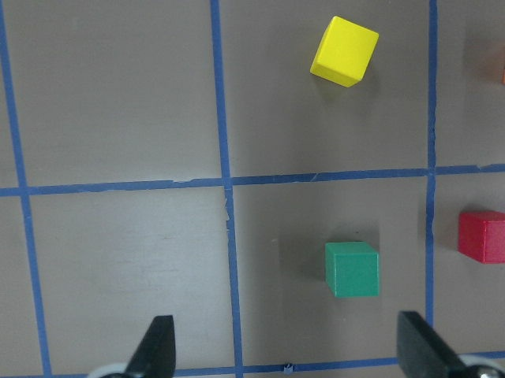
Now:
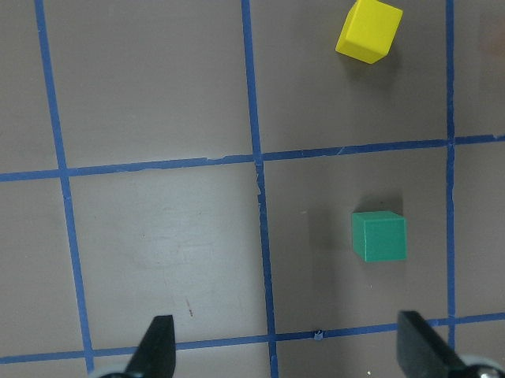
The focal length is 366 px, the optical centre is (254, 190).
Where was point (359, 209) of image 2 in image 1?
[333, 238]
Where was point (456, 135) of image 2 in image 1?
[437, 164]
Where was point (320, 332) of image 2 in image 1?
[290, 366]
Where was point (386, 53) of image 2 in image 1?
[360, 78]
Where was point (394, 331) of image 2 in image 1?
[368, 368]
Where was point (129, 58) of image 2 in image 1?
[95, 75]
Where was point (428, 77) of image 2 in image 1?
[409, 103]
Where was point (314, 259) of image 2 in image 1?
[284, 289]
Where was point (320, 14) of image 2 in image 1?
[296, 34]
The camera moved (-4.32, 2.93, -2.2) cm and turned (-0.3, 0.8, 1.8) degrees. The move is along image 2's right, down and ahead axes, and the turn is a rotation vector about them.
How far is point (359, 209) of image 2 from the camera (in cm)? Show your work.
Same point in image 1: (333, 238)
Lens distortion: small
With the camera's turn undone = (333, 238) rotated by (0.3, -0.8, -1.8) degrees = (329, 233)
Disparity in x = 329 - 359 = -30 px
Pixels from centre = 329 - 254 = 75 px
Depth = (focal length × move right - pixels from centre × move ahead) / disparity = (366 × (-4.32) - 75 × (-2.2)) / (-30) = (-1581.12 - (-165)) / (-30) = -1416.12 / (-30) = 47.2 cm
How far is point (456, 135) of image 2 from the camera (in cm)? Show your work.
Same point in image 1: (437, 164)
Lens distortion: small
With the camera's turn undone = (437, 164) rotated by (0.3, -0.8, -1.8) degrees = (430, 157)
Disparity in x = 430 - 456 = -26 px
Pixels from centre = 430 - 254 = 176 px
Depth = (focal length × move right - pixels from centre × move ahead) / disparity = (366 × (-4.32) - 176 × (-2.2)) / (-26) = (-1581.12 - (-387.2)) / (-26) = -1193.92 / (-26) = 45.9 cm
